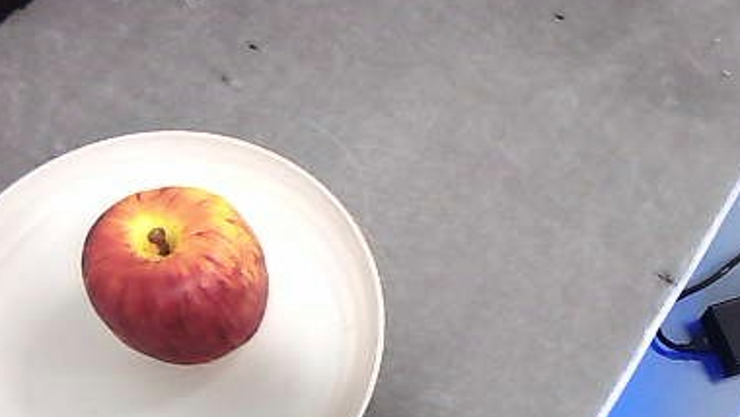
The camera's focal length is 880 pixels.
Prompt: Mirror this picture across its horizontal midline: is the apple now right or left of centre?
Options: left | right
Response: left

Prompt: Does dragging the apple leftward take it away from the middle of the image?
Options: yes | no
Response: yes

